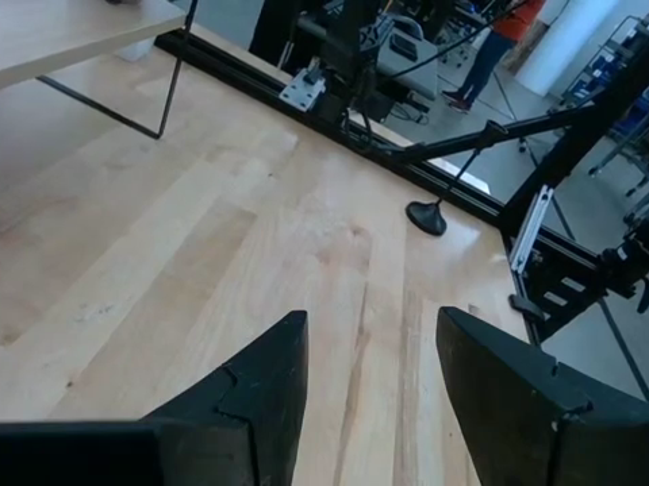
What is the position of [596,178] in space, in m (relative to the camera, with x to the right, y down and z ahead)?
(3.180, -0.750, 5.033)

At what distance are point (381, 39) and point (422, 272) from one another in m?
0.36

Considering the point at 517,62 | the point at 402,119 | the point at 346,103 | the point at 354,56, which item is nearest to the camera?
the point at 354,56

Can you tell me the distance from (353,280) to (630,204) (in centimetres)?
548.1

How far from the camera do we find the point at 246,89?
713 millimetres

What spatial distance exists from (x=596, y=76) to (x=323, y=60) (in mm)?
5038

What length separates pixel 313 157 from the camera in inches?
25.82

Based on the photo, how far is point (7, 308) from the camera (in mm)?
297

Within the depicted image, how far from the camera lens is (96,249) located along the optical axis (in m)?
0.37

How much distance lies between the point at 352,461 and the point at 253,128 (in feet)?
1.54

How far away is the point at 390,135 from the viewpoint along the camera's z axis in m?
0.84

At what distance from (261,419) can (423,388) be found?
0.38m

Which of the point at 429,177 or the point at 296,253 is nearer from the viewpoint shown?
the point at 296,253

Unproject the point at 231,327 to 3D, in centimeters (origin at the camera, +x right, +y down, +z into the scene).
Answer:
(-7.8, 7.1, 36.9)

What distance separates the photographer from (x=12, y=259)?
1.067 feet

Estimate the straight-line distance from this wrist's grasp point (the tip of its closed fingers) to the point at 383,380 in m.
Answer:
0.31

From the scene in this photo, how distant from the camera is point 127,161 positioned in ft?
1.52

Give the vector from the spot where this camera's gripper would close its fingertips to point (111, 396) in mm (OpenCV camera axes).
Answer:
(-151, 80, 176)

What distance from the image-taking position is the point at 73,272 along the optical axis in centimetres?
34.0

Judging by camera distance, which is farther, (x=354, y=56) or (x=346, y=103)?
(x=346, y=103)

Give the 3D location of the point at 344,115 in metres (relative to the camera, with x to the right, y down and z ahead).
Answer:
(0.033, -0.213, 0.731)

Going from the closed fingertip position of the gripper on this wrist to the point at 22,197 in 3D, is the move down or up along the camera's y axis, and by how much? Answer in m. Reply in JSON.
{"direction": "up", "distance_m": 0.059}

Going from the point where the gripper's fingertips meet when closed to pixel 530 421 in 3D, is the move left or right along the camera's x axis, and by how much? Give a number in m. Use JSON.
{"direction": "right", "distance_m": 0.020}

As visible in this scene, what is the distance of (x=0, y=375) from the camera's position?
266mm

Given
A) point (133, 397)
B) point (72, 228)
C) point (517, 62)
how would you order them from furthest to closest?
point (517, 62), point (72, 228), point (133, 397)

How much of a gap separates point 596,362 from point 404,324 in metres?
2.40

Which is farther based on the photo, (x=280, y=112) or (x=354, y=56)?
(x=280, y=112)
